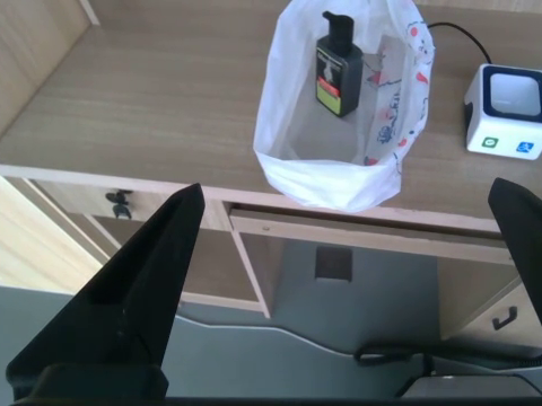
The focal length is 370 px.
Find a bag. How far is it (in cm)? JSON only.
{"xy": [334, 174], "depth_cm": 36.7}
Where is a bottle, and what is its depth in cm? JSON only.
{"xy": [339, 55], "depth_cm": 44.7}
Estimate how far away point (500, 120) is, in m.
0.448
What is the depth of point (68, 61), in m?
0.585
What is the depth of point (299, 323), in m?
1.051
